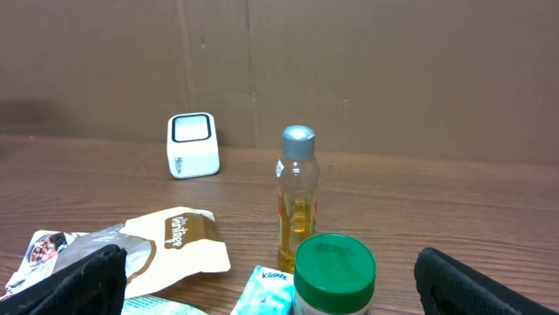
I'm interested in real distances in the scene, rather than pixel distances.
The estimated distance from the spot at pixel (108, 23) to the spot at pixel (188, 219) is 51.3 centimeters.
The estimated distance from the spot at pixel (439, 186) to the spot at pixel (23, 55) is 95.1 centimeters.
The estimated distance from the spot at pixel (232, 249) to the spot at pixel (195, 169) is 21.5 centimeters.
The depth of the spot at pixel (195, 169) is 53.2 centimeters.
